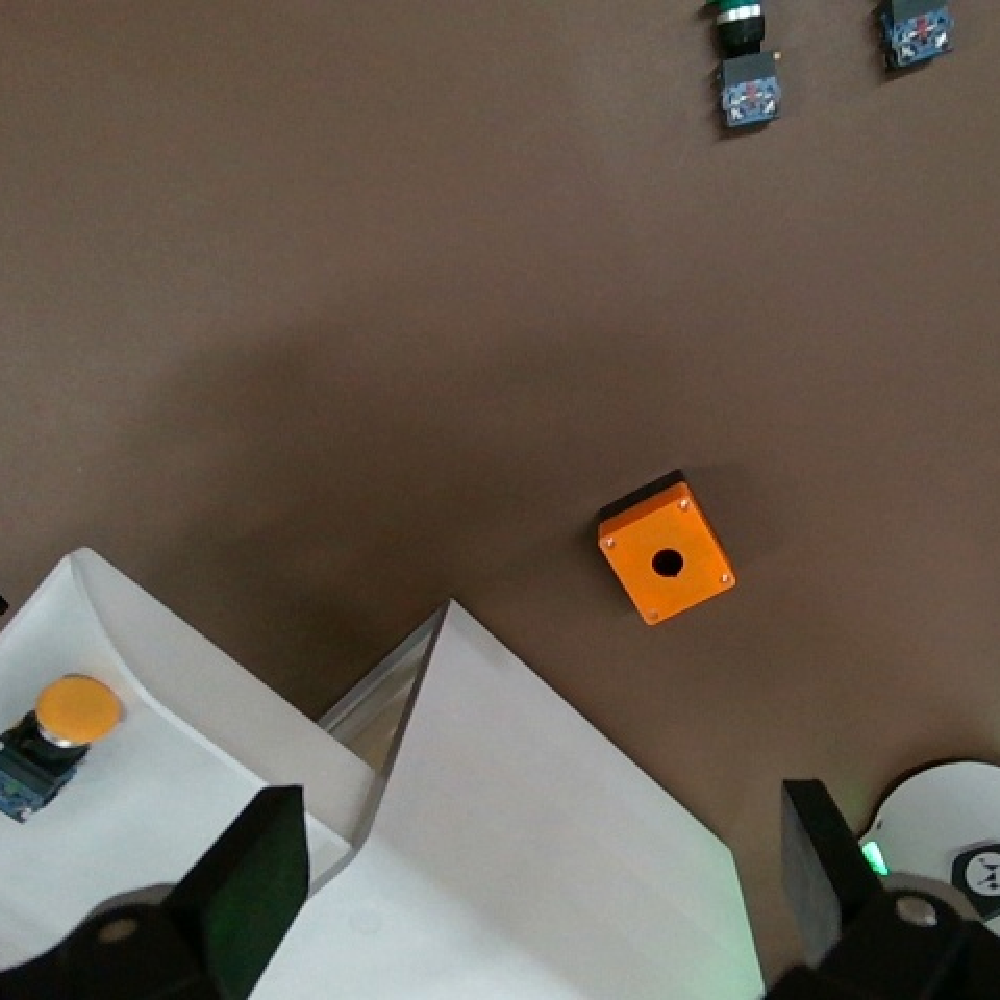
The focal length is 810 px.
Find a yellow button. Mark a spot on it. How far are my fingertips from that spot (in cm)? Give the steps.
Where the fingertips would meet: pixel (545, 796), depth ≈ 16.4 cm
Yellow button: pixel (78, 709), depth ≈ 40.9 cm
Forward = object depth − fingertip depth = 40.9 − 16.4 = 24.5 cm
Right of the fingertips ≈ -25.5 cm
Down from the fingertips ≈ 4.6 cm
Straight-line distance = √(forward² + right² + down²) = √(24.5² + (-25.5)² + 4.6²) = 35.7 cm
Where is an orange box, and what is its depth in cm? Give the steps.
Position in the image: (661, 546)
Edges: (617, 575), (709, 525)
Span in pixels = √((709 − 617)² + (575 − 525)²) = 105 px
Actual span ≈ 7.4 cm
Distance = focal length × actual span / span in pixels = 810 × 7.4 / 105 = 57.1 cm
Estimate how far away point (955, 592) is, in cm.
65.0
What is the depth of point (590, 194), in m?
0.547
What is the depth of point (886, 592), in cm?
65.1
